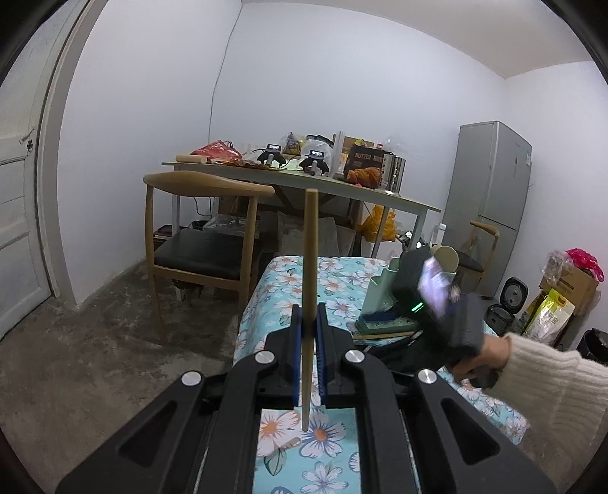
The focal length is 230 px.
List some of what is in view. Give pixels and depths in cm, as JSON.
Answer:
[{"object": "cluttered dining table", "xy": [380, 194], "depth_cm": 85.6}, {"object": "single wooden chopstick", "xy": [310, 266], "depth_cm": 10.3}, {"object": "grey fridge", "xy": [490, 198], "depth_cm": 145.7}, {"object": "pale green utensil holder", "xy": [380, 293], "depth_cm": 38.3}, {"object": "floral tablecloth", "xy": [281, 429], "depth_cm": 21.4}, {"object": "wooden chair", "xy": [198, 243], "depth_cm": 88.3}]

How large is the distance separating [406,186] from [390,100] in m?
0.881

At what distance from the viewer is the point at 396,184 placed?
2.907 ft

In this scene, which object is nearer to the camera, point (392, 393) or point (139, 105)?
point (392, 393)

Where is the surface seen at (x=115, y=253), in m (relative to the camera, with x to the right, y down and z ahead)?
(-1.213, -0.014, 1.148)

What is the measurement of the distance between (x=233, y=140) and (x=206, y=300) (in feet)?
5.269

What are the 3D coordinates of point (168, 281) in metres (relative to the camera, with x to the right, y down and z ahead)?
(-0.856, 0.163, 1.296)

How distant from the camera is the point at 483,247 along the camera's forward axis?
1.597 m

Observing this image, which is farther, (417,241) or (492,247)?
(492,247)

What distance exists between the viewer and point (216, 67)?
65.70 inches

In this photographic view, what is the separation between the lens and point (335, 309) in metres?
0.480

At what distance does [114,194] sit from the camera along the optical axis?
1.042 m

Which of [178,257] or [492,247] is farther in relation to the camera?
[492,247]

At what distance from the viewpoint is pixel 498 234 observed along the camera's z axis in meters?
1.199

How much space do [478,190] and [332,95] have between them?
62.77 inches

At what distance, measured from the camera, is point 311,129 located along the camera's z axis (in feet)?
6.431

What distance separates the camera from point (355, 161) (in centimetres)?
108.9

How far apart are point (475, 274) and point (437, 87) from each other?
6.337ft
